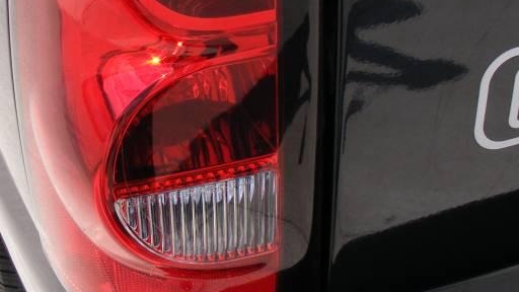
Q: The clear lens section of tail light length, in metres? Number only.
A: 0.129
